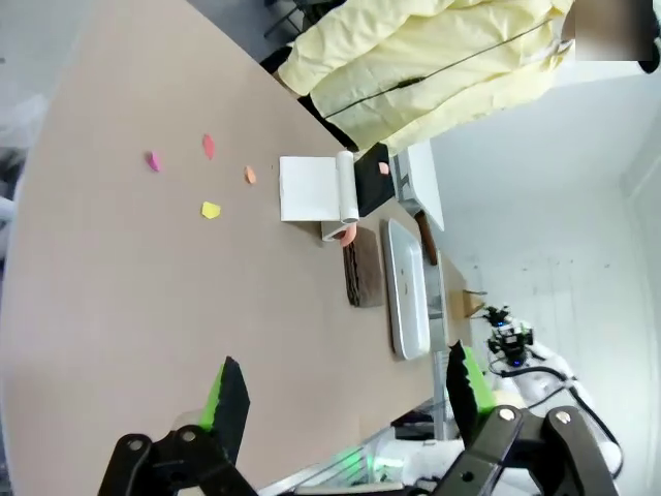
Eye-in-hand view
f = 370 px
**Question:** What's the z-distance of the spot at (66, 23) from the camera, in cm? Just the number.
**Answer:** 22.3

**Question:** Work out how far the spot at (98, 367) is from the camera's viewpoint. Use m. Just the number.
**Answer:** 0.245

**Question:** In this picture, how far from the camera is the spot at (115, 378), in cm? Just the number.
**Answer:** 25.7

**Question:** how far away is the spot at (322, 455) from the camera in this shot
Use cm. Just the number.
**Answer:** 51.7

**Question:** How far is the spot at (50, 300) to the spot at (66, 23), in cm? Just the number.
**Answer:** 25.3

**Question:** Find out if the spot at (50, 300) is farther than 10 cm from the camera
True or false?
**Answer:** true

